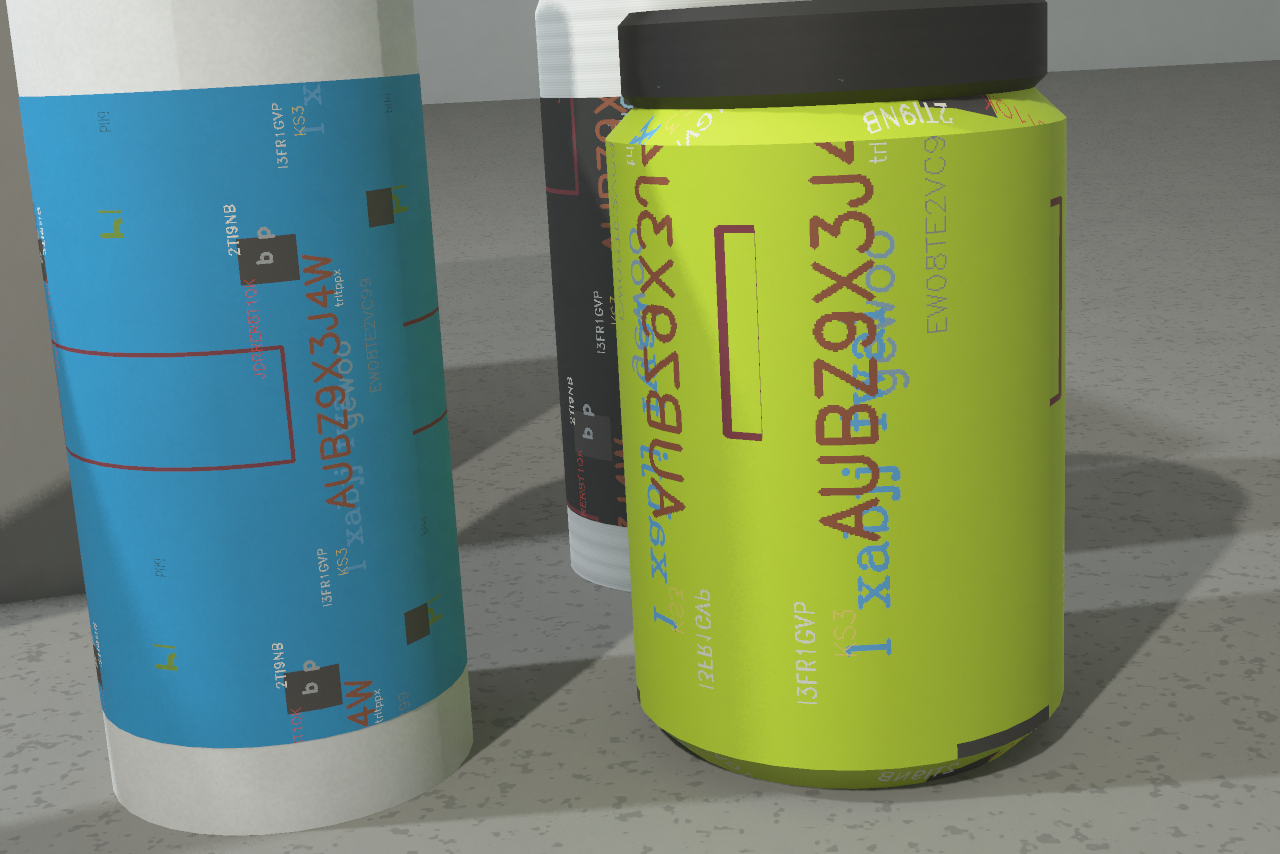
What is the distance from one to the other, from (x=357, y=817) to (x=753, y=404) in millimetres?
93

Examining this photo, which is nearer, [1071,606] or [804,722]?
[804,722]

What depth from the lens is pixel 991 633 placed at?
0.26 metres

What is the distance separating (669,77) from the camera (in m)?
0.25

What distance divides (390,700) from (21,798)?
0.07 meters

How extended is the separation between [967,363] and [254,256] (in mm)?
107

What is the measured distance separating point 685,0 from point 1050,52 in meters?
3.39

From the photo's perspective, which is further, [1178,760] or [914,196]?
[1178,760]

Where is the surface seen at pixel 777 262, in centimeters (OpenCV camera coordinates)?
(2.0, -2.4, 24.6)

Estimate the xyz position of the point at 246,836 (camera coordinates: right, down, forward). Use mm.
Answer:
(-62, 65, 264)

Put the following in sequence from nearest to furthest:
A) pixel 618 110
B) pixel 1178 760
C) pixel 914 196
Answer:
1. pixel 914 196
2. pixel 1178 760
3. pixel 618 110

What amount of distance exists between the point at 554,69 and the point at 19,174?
12.1cm

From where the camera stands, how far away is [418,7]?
3614mm

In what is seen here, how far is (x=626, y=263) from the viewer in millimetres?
268

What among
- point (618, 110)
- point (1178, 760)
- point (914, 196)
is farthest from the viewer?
point (618, 110)

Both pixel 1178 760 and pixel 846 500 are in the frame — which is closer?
pixel 846 500

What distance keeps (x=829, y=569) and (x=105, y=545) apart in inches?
4.46

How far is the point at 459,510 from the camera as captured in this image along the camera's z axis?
443 millimetres

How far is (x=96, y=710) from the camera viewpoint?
31.9 cm

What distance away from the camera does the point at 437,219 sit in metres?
1.20

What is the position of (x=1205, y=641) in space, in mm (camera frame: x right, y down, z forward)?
(110, 42, 324)

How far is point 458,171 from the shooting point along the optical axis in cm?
164.3

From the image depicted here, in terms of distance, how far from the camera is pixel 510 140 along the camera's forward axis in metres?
2.12
